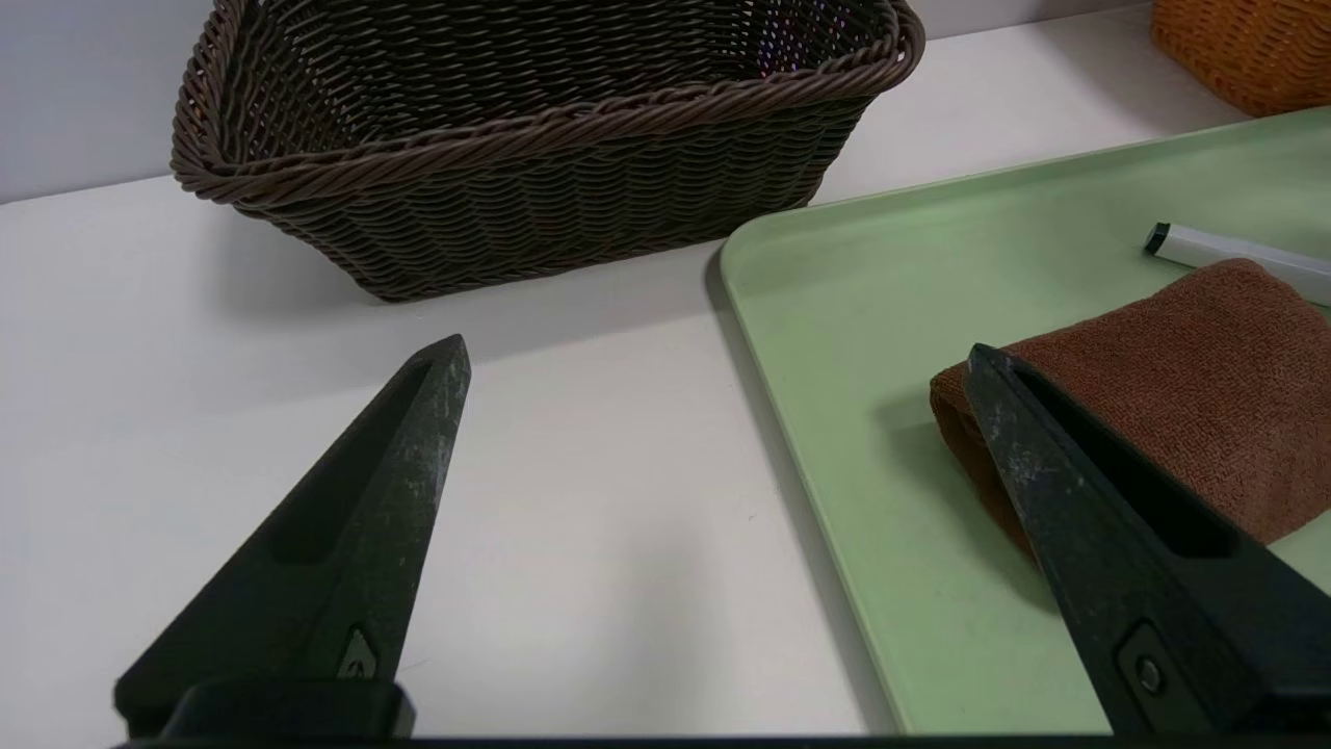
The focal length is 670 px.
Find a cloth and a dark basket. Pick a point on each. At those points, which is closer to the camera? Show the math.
Cloth: at (1196, 415), depth ≈ 19.6 cm
Dark basket: at (542, 134), depth ≈ 24.1 cm
Comparison: 19.6 < 24.1
Closer to the camera: cloth
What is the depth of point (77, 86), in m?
0.38
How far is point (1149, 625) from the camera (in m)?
0.07
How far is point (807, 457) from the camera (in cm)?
26.3
